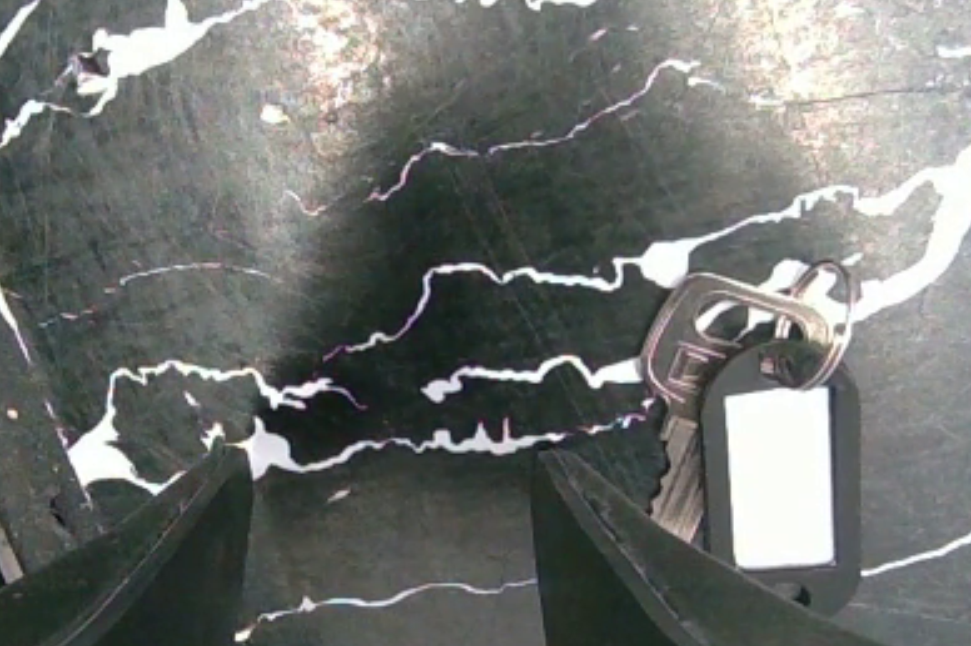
width of the white label at (779, 431)? I need it in mm. Answer: Approximately 14 millimeters.
